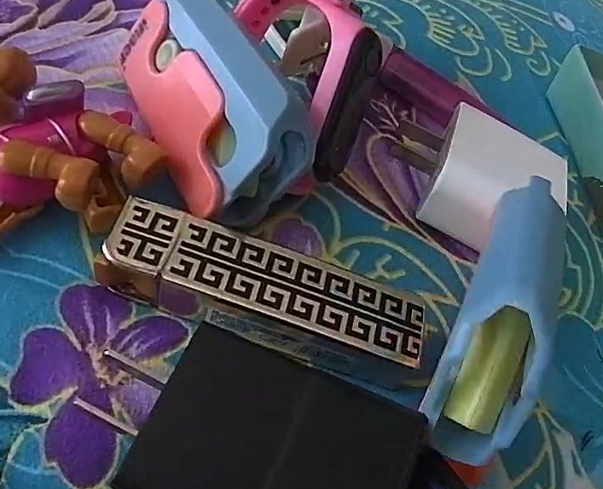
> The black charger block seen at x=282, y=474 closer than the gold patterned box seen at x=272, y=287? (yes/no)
Yes.
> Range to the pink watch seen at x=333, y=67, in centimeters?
Its depth is about 13.4 cm.
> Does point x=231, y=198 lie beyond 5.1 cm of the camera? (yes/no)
Yes.
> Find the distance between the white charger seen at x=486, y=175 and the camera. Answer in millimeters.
Roughly 147 mm.
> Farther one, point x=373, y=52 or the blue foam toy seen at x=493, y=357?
Point x=373, y=52, by depth.
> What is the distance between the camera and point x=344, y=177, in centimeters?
It's roughly 16.6 cm from the lens.
